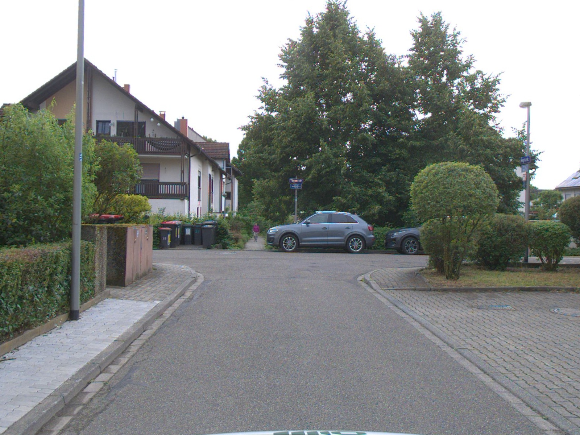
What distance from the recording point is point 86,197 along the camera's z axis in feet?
28.2

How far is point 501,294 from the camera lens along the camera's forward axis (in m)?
11.9

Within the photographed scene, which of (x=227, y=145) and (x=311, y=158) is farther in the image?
(x=227, y=145)

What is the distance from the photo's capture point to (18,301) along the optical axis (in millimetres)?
6102

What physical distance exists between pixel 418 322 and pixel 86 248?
4.90m

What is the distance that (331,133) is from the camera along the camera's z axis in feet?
86.2

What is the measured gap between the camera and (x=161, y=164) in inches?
1583

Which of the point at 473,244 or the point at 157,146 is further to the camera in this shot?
the point at 157,146

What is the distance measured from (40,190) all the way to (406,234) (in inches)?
652

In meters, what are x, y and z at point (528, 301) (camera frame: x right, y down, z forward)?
(4.48, 1.50, 11.02)

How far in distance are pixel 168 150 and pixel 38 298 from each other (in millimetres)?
33247

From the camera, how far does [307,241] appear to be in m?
22.8

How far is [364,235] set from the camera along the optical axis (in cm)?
2295

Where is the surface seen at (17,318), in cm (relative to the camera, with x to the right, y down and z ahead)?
(-285, 101, 614)

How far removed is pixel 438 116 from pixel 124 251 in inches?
777

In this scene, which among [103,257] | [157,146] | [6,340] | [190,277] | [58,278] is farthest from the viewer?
[157,146]

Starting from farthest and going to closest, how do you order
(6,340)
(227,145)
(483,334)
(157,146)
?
1. (227,145)
2. (157,146)
3. (483,334)
4. (6,340)

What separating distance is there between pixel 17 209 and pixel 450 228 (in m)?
8.37

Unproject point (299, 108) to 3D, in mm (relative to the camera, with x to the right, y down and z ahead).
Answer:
(449, -4752, 26644)

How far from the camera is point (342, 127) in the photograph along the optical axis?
25880mm

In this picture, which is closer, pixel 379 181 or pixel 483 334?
pixel 483 334

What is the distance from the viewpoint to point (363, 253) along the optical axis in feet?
74.1

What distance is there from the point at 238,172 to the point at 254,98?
44735 mm
